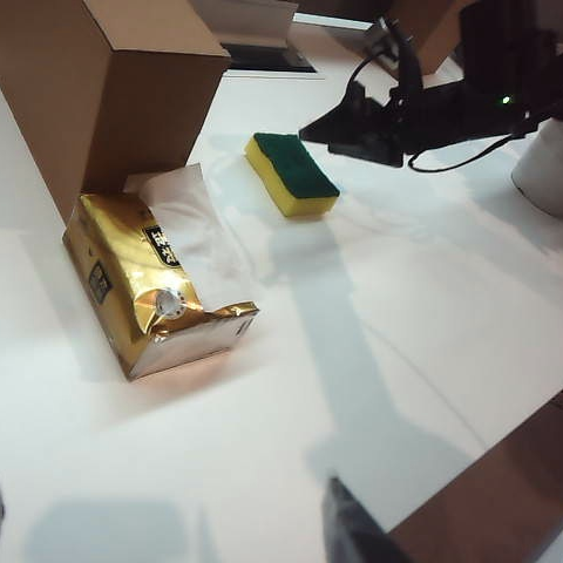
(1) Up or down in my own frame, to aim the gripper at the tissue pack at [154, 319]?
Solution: down
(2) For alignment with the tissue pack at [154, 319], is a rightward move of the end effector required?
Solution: no
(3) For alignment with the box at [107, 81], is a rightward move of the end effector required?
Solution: no
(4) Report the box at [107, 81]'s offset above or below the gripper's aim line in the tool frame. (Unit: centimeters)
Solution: 2.7 up
